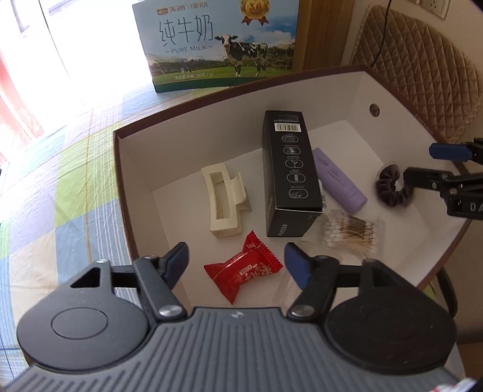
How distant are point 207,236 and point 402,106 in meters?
0.317

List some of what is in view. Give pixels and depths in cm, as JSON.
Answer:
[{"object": "lilac tube", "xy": [338, 184], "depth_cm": 26.8}, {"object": "checked tablecloth", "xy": [61, 187], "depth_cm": 30.4}, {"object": "red candy packet", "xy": [244, 271], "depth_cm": 21.3}, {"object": "milk carton box", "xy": [217, 42], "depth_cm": 32.3}, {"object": "black carton", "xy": [287, 172], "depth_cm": 20.7}, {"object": "dark purple scrunchie", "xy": [392, 190], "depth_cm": 25.5}]

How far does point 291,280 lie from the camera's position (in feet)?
0.753

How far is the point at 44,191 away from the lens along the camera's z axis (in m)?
0.301

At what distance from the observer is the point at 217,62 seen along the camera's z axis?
36.1 cm

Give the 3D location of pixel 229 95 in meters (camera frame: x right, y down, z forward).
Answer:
(-0.008, -0.101, 0.223)

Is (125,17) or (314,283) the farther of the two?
(125,17)

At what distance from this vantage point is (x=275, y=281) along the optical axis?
23.0 cm

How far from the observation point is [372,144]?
12.58 inches

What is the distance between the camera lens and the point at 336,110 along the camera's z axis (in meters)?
0.319

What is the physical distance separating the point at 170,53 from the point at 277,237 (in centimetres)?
35.1

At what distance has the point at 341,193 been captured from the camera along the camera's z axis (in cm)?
26.4

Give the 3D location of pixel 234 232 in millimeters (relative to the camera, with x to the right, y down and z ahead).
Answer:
(-4, 44, 245)

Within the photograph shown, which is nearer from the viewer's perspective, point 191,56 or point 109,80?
point 191,56

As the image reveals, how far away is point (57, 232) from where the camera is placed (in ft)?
0.863

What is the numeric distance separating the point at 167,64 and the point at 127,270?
1.282 feet

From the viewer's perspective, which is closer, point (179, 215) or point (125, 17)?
point (179, 215)

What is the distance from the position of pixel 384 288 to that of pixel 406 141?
29.3 cm
